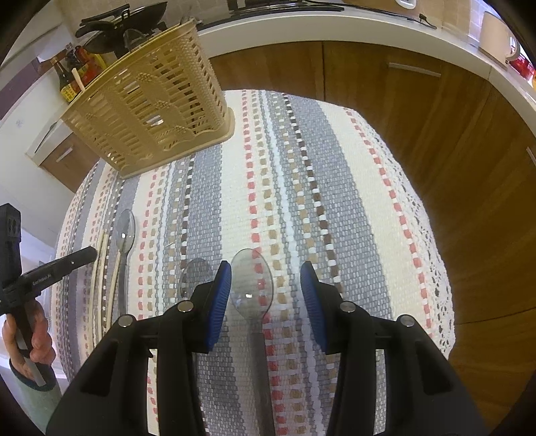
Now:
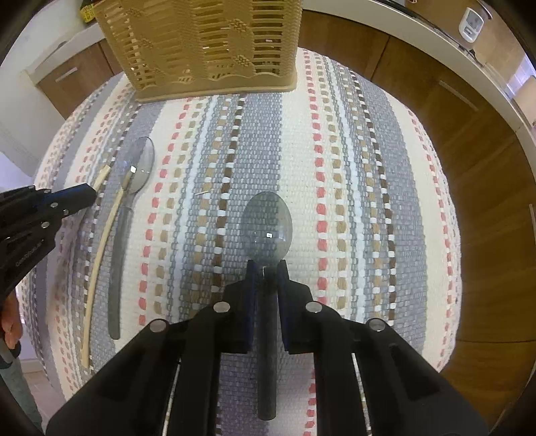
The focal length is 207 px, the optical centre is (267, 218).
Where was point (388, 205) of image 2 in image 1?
[323, 217]
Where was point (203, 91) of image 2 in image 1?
[164, 160]
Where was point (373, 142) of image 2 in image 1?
[304, 160]
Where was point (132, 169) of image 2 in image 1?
[123, 236]
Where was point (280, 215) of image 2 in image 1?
[223, 250]
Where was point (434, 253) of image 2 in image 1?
[390, 249]
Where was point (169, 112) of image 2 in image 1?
[143, 184]
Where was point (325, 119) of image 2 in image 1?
[258, 155]
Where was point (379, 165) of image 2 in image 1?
[311, 180]
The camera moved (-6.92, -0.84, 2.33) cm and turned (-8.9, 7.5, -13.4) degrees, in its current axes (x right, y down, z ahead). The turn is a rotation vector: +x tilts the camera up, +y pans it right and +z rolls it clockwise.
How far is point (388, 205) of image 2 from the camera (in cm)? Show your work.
In image 1: (323, 217)
Lens distortion: too large to triangulate
Estimated depth ≈ 14.2 cm
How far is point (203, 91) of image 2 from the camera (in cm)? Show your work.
In image 1: (164, 160)
Lens distortion: too large to triangulate
Estimated depth ≈ 17.4 cm
